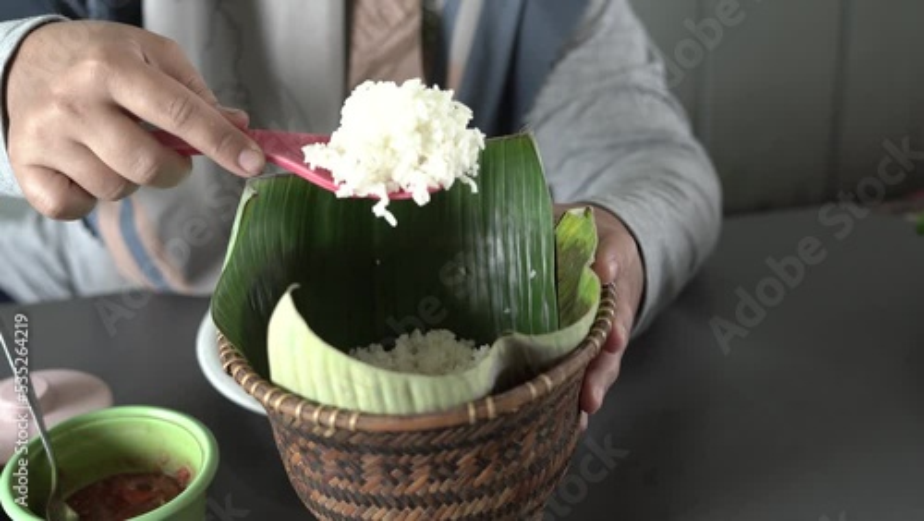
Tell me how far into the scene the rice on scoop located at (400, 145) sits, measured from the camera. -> Around 80.1 centimetres.
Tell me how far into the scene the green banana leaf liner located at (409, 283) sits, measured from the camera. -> Around 90.3 centimetres.
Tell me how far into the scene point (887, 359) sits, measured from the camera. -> Around 100.7 centimetres.
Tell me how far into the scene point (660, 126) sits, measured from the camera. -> Around 115.4 centimetres.
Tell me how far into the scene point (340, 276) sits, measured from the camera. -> Around 89.9 centimetres.
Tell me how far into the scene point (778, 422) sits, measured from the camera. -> Around 94.3 centimetres.
